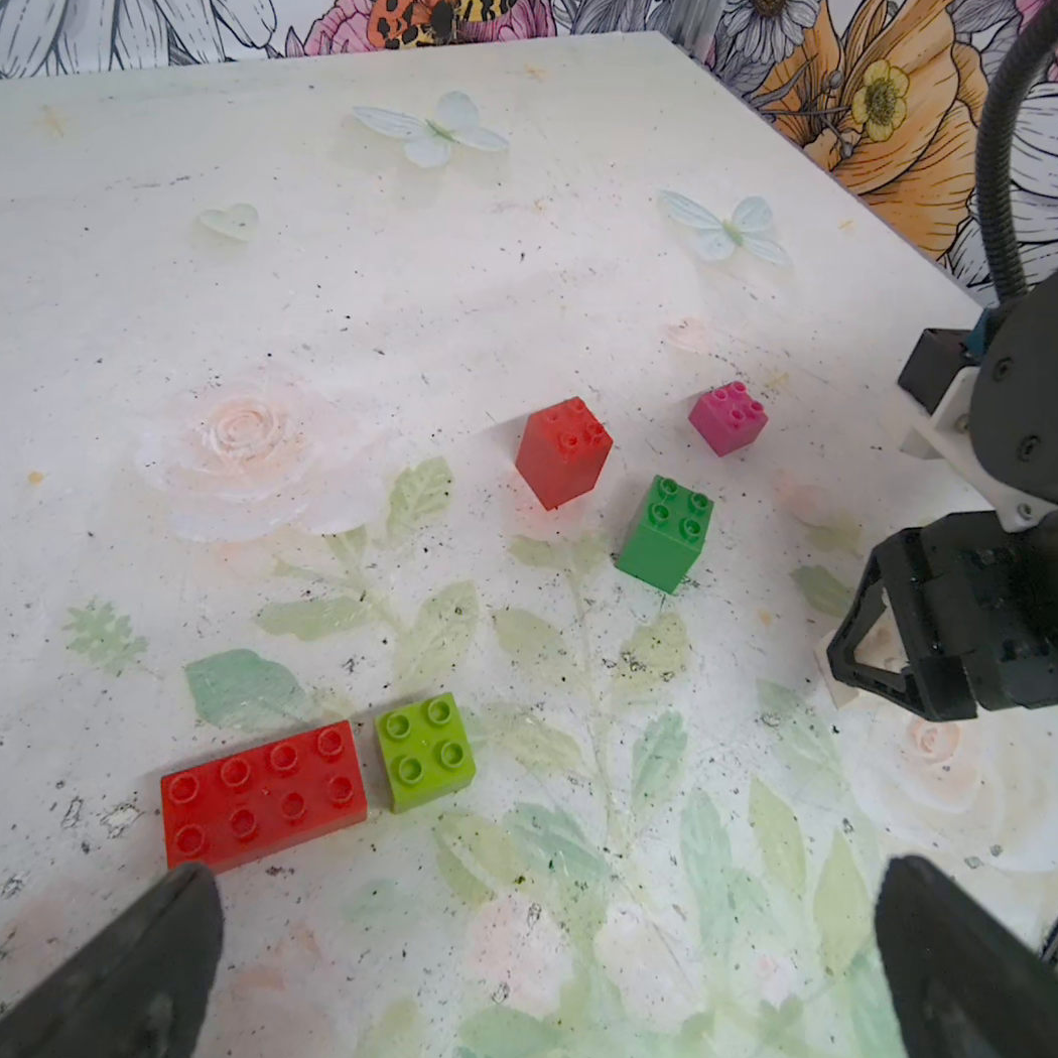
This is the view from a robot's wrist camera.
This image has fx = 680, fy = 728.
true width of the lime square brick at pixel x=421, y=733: 3 centimetres
